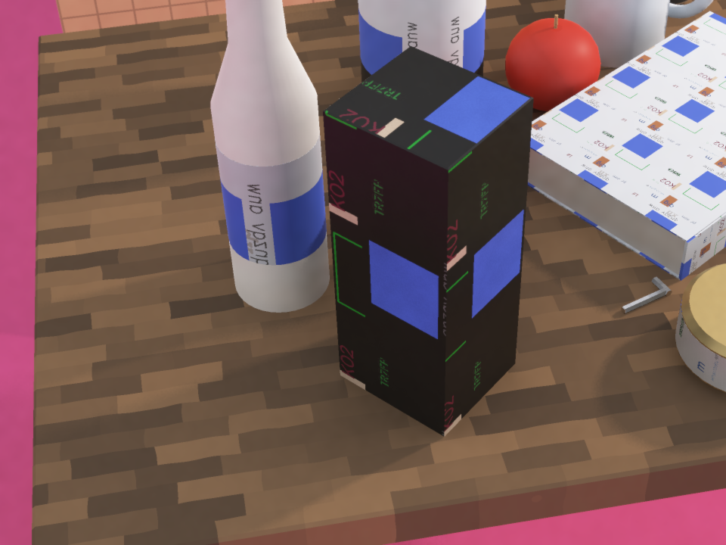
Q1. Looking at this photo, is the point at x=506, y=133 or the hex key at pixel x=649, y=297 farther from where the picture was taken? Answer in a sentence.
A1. That would be the hex key at pixel x=649, y=297.

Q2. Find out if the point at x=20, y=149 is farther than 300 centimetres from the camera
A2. No.

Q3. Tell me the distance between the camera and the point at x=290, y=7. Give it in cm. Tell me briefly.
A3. 106.1 centimetres from the camera.

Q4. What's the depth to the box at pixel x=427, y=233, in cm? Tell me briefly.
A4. Roughly 63.8 centimetres.

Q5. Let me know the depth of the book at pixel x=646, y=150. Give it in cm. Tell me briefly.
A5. 86.0 centimetres or so.

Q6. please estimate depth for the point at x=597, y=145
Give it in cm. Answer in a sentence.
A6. Its depth is about 86.5 centimetres.

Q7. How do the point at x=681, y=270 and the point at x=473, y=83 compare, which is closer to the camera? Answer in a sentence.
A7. The point at x=473, y=83 is nearer.

